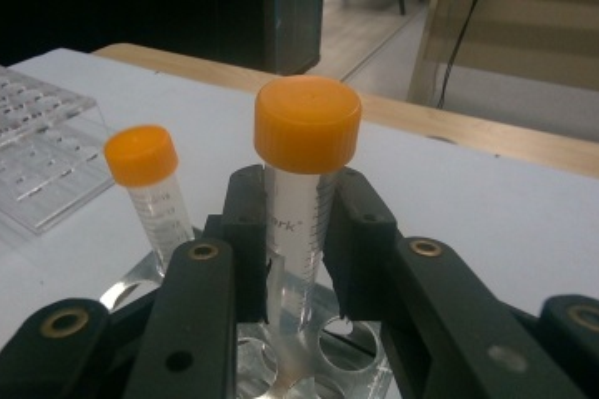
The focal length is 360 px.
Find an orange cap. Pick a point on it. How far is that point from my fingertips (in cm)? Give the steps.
Where the fingertips would meet: pixel (296, 220), depth ≈ 11.2 cm
Orange cap: pixel (308, 105), depth ≈ 6.3 cm
Ahead = object depth - fingertip depth = 6.3 - 11.2 = -4.9 cm
Right of the fingertips ≈ -0.2 cm
Down from the fingertips ≈ -2.3 cm
Straight-line distance = √(ahead² + right² + down²) = √((-4.9)² + (-0.2)² + (-2.3)²) = 5.4 cm
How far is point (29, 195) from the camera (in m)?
0.244
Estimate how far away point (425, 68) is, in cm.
143.7
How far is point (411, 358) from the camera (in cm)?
6.9
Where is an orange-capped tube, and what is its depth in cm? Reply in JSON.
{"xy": [138, 150], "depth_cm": 10.9}
